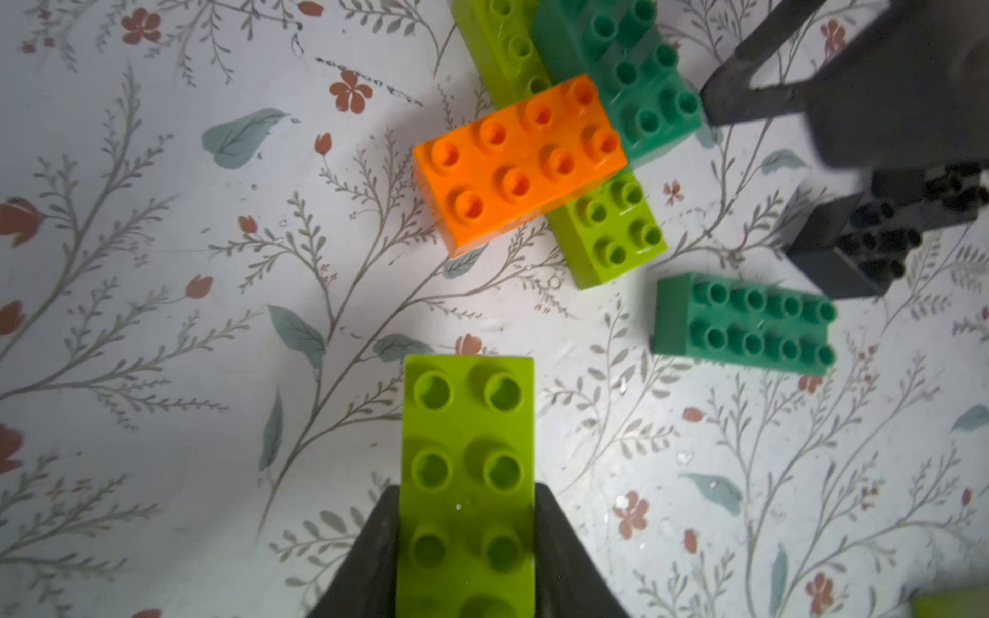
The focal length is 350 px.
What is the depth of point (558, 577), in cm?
6.3
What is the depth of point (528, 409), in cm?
7.9
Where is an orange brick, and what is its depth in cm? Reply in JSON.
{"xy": [506, 168], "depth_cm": 11.3}
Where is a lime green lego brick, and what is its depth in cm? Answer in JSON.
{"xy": [469, 485], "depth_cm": 7.6}
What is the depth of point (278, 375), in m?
0.128
